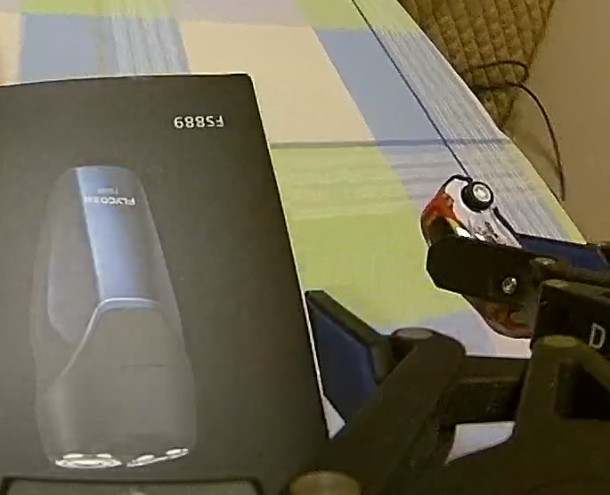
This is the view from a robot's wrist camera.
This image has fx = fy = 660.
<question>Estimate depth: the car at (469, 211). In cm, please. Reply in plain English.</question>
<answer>Around 22.7 cm.</answer>
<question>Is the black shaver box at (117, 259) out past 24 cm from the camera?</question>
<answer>No</answer>
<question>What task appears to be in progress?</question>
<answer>Apparently, reaching for a toy car</answer>
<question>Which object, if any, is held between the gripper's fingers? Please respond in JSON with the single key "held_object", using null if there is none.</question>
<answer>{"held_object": null}</answer>
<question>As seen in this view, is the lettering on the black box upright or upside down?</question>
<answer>Upside down</answer>
